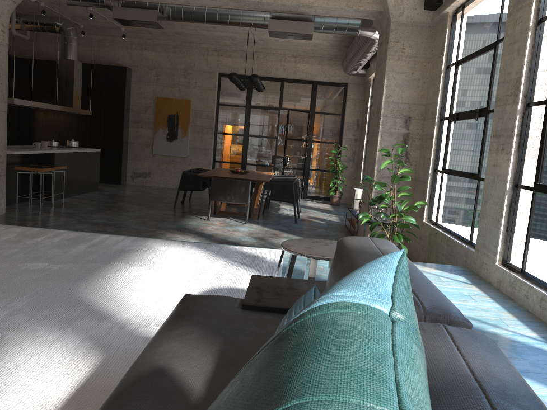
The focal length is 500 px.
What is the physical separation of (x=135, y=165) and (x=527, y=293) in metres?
11.3

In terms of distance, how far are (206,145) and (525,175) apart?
10132 mm

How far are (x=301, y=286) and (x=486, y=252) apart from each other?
2661 mm

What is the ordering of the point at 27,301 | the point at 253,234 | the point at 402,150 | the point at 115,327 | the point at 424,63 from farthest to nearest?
1. the point at 253,234
2. the point at 424,63
3. the point at 402,150
4. the point at 27,301
5. the point at 115,327

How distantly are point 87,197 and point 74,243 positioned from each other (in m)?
6.41

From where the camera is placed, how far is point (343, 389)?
443 mm

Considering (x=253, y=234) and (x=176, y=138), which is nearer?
(x=253, y=234)

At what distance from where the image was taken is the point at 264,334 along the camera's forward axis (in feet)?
5.17

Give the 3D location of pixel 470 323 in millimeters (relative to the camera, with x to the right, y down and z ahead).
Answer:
(395, 239, 998)

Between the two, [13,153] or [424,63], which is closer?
[424,63]

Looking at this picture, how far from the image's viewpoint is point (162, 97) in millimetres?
12954

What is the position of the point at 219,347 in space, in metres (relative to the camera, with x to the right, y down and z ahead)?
(-0.16, 0.41, 1.43)

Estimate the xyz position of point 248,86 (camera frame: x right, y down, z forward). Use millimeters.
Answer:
(-501, -2361, 9865)

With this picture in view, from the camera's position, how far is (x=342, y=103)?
13052 mm

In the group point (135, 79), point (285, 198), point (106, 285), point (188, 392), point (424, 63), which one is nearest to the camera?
point (188, 392)

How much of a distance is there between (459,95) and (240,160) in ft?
27.6

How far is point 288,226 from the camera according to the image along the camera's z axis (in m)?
8.67

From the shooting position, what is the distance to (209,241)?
6.91m

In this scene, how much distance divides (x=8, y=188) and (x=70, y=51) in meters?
3.50

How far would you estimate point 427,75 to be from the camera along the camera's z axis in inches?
257

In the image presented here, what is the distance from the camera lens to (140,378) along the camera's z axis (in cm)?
125

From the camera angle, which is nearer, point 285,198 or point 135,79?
point 285,198

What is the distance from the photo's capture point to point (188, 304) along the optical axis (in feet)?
6.06
